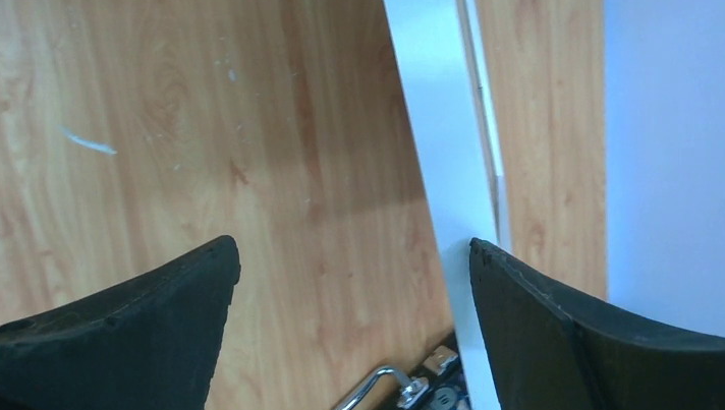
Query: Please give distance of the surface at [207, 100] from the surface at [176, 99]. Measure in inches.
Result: 0.8 in
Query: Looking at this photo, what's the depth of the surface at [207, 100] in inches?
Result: 12.5 in
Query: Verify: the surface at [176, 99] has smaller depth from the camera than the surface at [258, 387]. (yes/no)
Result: yes
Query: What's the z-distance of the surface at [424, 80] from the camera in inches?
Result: 5.1 in
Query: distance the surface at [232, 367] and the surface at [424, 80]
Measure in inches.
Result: 12.1 in
